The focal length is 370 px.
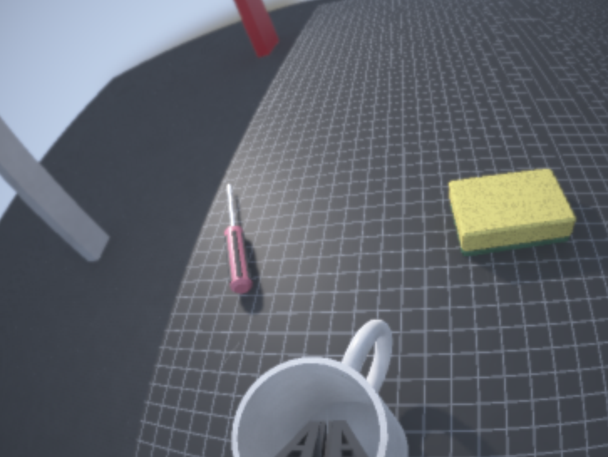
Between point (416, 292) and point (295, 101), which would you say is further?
point (295, 101)

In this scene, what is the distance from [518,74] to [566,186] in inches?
8.33

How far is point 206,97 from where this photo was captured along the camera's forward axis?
2661mm

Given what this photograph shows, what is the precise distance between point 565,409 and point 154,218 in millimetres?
1915

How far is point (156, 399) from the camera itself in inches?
10.59

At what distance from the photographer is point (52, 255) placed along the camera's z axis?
6.904 ft

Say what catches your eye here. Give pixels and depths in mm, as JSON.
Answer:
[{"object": "screwdriver", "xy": [237, 255], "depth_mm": 311}, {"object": "mug", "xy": [324, 400], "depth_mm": 206}, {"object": "sponge", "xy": [510, 211], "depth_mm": 234}]

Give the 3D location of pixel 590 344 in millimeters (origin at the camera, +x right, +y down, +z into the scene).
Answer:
(183, 71, 177)

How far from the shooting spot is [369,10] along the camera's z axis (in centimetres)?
70.0

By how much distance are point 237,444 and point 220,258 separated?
0.707ft

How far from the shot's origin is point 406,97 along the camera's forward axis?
41.8cm

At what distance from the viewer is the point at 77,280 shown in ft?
5.841

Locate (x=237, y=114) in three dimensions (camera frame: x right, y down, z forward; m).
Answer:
(-0.432, -0.720, 2.249)

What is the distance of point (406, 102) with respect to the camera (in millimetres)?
410

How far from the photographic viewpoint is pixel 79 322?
5.101ft

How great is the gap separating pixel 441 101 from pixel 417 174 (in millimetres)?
131
